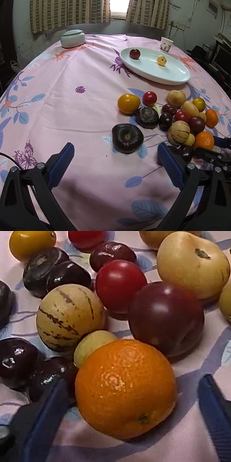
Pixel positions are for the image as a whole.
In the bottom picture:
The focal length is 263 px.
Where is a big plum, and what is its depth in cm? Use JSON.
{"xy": [166, 318], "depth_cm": 12.3}
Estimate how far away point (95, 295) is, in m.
0.149
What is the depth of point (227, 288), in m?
0.142
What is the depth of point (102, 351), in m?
0.115
